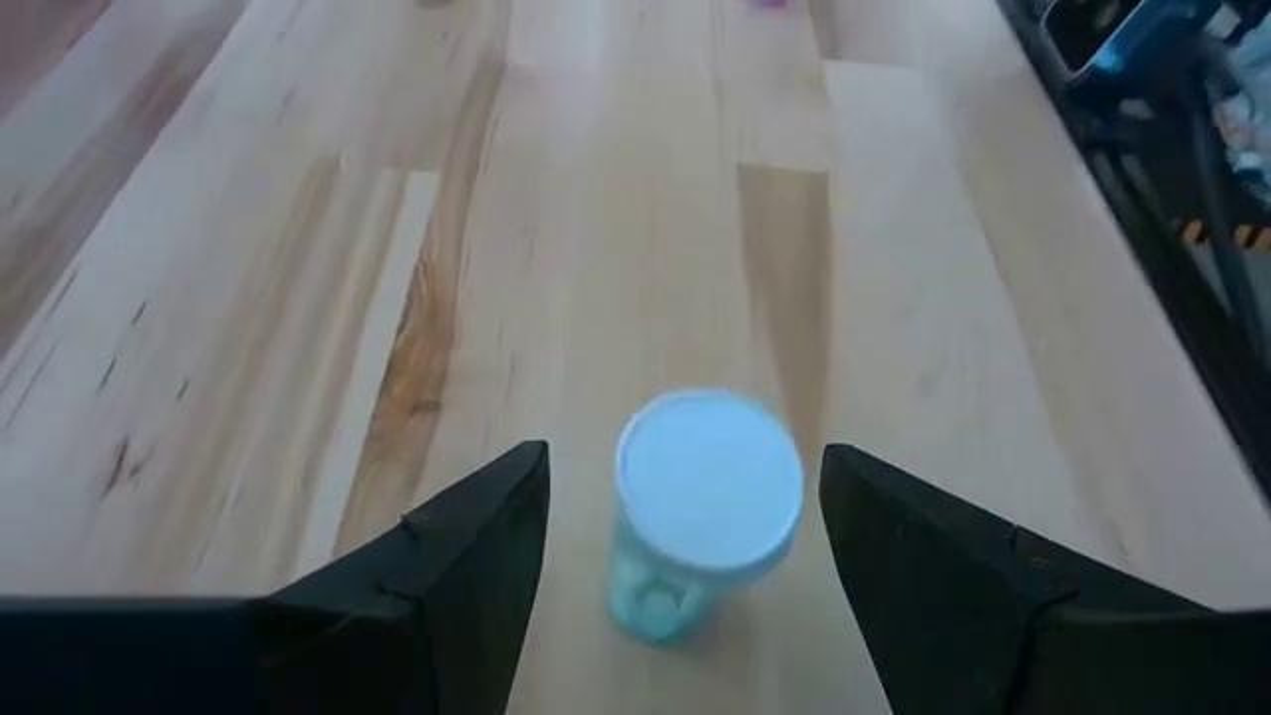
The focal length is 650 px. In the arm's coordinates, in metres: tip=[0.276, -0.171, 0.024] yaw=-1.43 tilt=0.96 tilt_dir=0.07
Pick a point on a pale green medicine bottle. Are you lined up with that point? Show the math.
Pale green medicine bottle: at (706, 515)
Where the gripper would land if lowered straight down: (699, 474)
Offset right in the image ≈ -0.003 m
Offset up in the image ≈ -0.015 m
Image right, in the arm's axes = (cos(yaw), sin(yaw)) = (cos(-1.43), sin(-1.43)) = (0.140, -0.990)
Image up, in the arm's axes = (-sin(yaw), cos(yaw)) = (0.990, 0.140)
Move = offset right × image right + offset up × image up = -0.003 × (0.140, -0.990) + (-0.015) × (0.990, 0.140) = (-0.015, 0.001) m
Target = tip + move = (0.276, -0.171) + (-0.015, 0.001) = (0.261, -0.170) m
Distance to move = √((-0.015)² + 0.001²) = 0.015 m
Lined up (within 0.02 m)? 0.015 < 0.02, so yes
